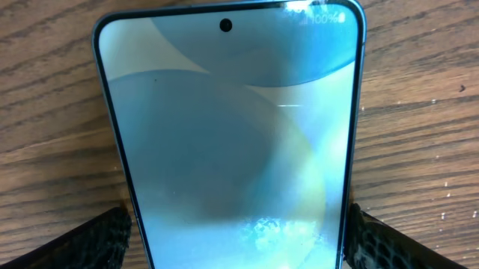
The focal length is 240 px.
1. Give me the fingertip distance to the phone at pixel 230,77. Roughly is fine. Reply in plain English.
Distance from the claw tips to the phone at pixel 230,77 is estimated at 0.06 metres.
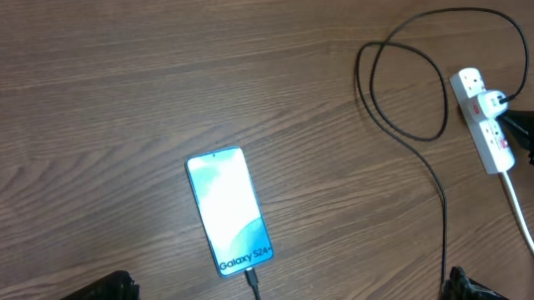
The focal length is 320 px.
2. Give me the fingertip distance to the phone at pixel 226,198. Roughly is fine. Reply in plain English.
Distance from the claw tips to the phone at pixel 226,198 is estimated at 0.34 metres.
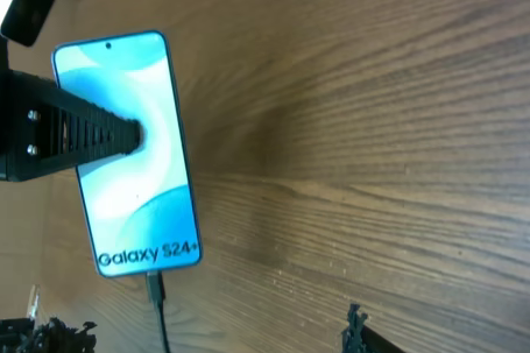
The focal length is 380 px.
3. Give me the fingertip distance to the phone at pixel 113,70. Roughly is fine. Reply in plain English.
Distance from the claw tips to the phone at pixel 113,70 is estimated at 0.20 metres.
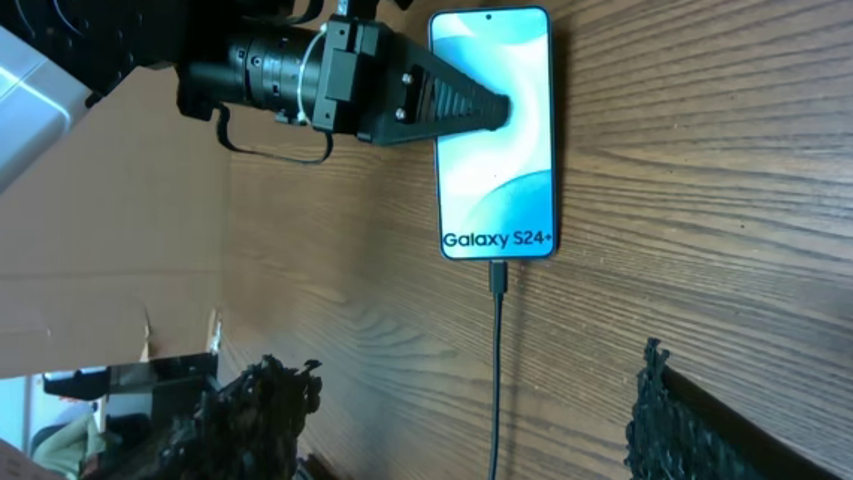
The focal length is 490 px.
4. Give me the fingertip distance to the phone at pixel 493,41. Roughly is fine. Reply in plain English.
Distance from the claw tips to the phone at pixel 493,41 is estimated at 0.24 metres.
